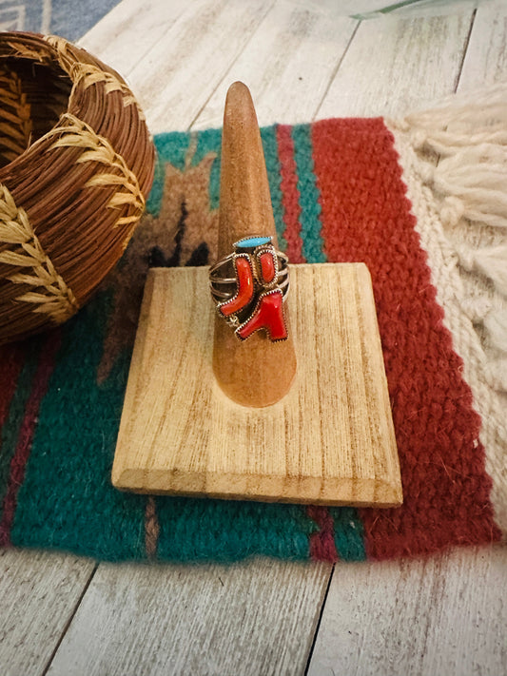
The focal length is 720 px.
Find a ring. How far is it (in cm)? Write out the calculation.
Location: (252, 288)
Edge pixels: (246, 237), (257, 330)
Apparent span = sqrt((257 - 246)^2 + (330 - 237)^2) = 94 px
True span ≈ 2.4 cm
Depth = focal length * true span / apparent span = 720 * 2.4 / 94 = 18.4 cm
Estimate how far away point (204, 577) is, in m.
0.198
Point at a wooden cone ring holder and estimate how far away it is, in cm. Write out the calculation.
Location: (258, 379)
Edge pixels: (229, 88), (278, 499)
Apparent span = sqrt((278 - 229)^2 + (499 - 88)^2) = 414 px
True span ≈ 11.4 cm
Depth = focal length * true span / apparent span = 720 * 11.4 / 414 = 19.8 cm
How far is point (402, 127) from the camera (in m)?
0.280
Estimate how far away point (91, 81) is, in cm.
18.5
